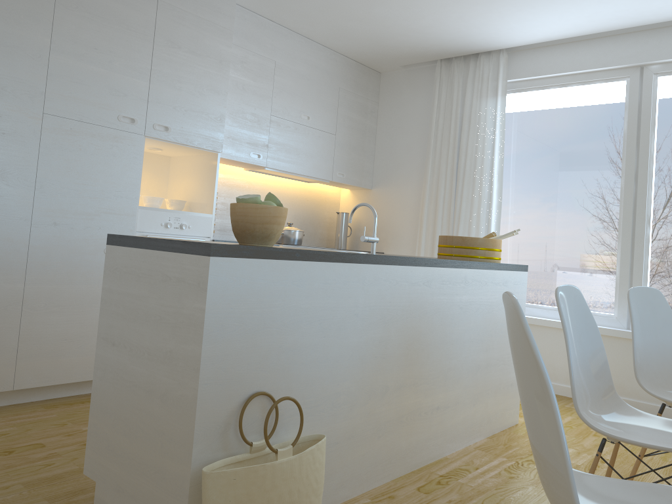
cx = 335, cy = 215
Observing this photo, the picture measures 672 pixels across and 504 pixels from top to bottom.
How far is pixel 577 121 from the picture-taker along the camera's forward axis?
4.53 meters

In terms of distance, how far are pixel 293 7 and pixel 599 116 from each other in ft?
8.07

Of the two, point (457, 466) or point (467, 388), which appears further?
point (467, 388)

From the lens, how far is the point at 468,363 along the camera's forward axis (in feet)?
9.74

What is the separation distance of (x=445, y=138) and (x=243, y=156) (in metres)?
1.82

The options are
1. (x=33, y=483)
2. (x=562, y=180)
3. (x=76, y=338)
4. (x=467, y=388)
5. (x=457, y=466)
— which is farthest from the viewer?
(x=562, y=180)

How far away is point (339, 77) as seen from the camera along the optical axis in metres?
5.23

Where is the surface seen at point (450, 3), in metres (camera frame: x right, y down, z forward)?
(0.79, -1.46, 4.01)

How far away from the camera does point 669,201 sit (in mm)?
4076

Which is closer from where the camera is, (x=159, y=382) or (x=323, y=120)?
(x=159, y=382)

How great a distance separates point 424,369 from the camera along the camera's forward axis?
2647 millimetres

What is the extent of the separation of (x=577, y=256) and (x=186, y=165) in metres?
3.02

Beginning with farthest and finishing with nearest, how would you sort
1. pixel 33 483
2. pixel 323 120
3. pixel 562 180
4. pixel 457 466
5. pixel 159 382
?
pixel 323 120 > pixel 562 180 > pixel 457 466 > pixel 33 483 > pixel 159 382

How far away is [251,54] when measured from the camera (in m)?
4.43

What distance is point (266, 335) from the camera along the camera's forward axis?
1.89m

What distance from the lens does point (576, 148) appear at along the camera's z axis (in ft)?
14.8

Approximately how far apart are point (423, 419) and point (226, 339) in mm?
1279

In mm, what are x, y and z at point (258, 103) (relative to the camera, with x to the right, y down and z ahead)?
(-601, -866, 4491)

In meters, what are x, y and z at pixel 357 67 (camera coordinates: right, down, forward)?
(0.21, -1.38, 5.43)

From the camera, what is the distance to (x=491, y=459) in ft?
9.28

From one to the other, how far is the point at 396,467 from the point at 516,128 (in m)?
3.23

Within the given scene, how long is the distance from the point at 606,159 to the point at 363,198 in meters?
2.23

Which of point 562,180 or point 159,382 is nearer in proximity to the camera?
point 159,382
